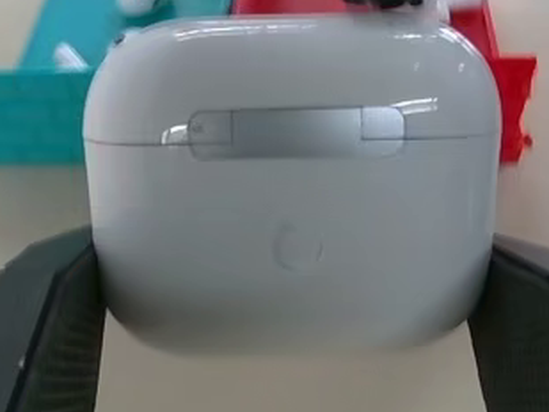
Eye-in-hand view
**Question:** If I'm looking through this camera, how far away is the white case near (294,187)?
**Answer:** Roughly 8.5 centimeters.

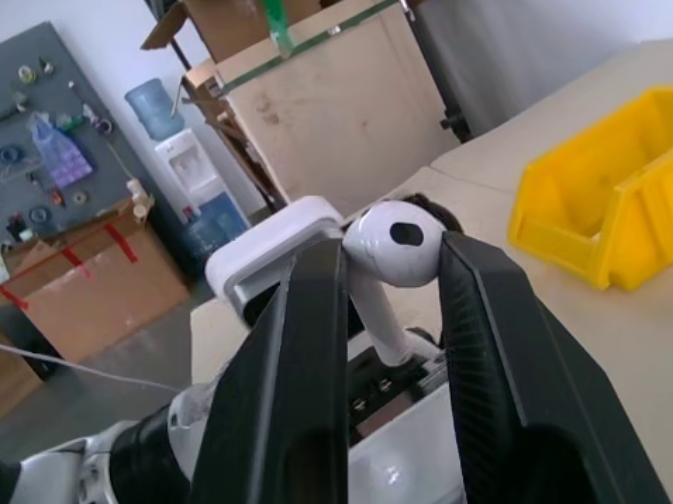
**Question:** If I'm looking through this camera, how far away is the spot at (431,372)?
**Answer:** Roughly 19.0 centimeters.

